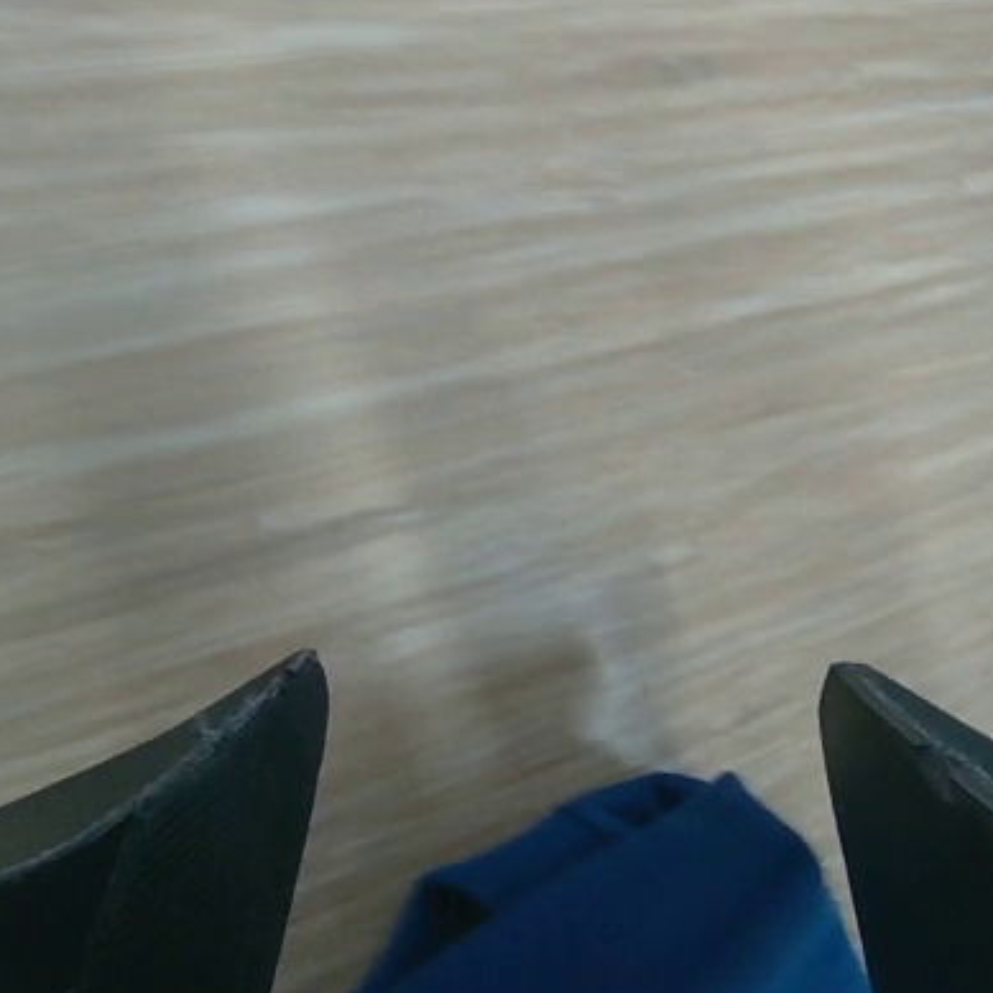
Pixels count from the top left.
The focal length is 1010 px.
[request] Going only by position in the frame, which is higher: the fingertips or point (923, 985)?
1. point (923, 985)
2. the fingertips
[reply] 2
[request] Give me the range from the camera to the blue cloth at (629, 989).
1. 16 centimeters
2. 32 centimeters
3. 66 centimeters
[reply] 1
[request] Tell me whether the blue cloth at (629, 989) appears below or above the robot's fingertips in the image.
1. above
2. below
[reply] 2
